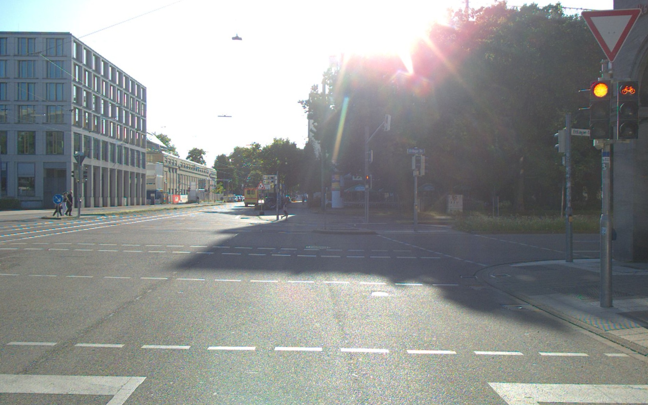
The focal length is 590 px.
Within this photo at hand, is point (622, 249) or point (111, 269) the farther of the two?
point (622, 249)

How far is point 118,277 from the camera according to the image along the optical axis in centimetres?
1130

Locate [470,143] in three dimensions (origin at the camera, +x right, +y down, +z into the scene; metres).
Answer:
(10.53, -4.00, 42.47)

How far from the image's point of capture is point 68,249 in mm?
16567

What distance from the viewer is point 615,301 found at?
29.6 feet

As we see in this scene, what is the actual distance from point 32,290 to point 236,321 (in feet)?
13.9

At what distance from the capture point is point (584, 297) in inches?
375

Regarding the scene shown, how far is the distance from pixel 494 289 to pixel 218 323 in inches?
216

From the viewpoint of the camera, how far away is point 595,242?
67.1ft

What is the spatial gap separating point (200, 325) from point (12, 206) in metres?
74.8

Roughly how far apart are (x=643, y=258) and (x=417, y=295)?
6919 mm

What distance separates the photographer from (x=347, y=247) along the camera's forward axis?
18.9 meters

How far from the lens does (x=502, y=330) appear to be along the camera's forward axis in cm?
738

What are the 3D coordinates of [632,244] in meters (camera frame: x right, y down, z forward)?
(7.23, 0.94, 13.86)

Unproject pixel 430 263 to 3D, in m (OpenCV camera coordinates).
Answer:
(2.71, 1.46, 14.98)

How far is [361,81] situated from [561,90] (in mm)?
14759

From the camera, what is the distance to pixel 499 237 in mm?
22271

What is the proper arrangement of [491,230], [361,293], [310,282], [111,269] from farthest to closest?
[491,230], [111,269], [310,282], [361,293]

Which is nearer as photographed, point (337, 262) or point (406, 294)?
point (406, 294)

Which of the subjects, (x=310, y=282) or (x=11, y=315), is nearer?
(x=11, y=315)

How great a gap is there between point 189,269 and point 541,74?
36.1 m

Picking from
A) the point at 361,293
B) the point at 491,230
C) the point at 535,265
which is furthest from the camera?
the point at 491,230

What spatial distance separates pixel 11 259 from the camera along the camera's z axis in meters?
13.8
